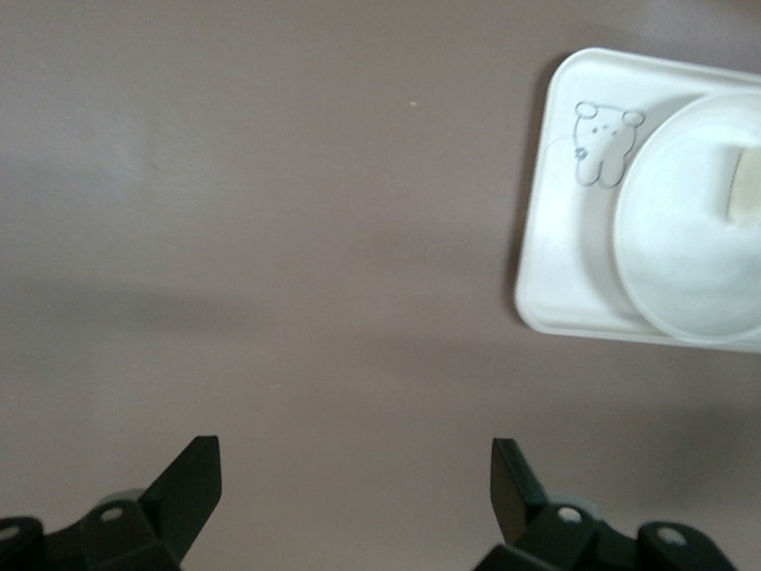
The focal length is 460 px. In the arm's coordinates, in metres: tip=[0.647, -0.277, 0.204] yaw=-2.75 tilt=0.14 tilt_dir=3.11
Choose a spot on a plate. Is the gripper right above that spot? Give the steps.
Plate: pixel (687, 264)
Where the gripper would land: (337, 331)
Offset right in the picture ≈ 0.302 m
Offset up in the picture ≈ 0.046 m
Picture right, in the arm's axes = (cos(yaw), sin(yaw)) = (cos(-2.75), sin(-2.75)) = (-0.924, -0.382)
Picture up, in the arm's axes = (-sin(yaw), cos(yaw)) = (0.382, -0.924)
Move = offset right × picture right + offset up × picture up = 0.302 × (-0.924, -0.382) + 0.046 × (0.382, -0.924) = (-0.261, -0.158) m
Goal = tip + move = (0.647, -0.277) + (-0.261, -0.158) = (0.386, -0.435) m
Distance to move = √((-0.261)² + (-0.158)²) = 0.305 m
Lined up (within 0.02 m)? 0.305 ≥ 0.02, so no
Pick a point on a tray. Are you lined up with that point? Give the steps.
Tray: pixel (607, 92)
Where the gripper would land: (337, 331)
Offset right in the picture ≈ 0.215 m
Offset up in the picture ≈ 0.185 m
Picture right, in the arm's axes = (cos(yaw), sin(yaw)) = (cos(-2.75), sin(-2.75)) = (-0.924, -0.382)
Picture up, in the arm's axes = (-sin(yaw), cos(yaw)) = (0.382, -0.924)
Move = offset right × picture right + offset up × picture up = 0.215 × (-0.924, -0.382) + 0.185 × (0.382, -0.924) = (-0.128, -0.253) m
Goal = tip + move = (0.647, -0.277) + (-0.128, -0.253) = (0.519, -0.530) m
Distance to move = √((-0.128)² + (-0.253)²) = 0.284 m
Lined up (within 0.02 m)? 0.284 ≥ 0.02, so no
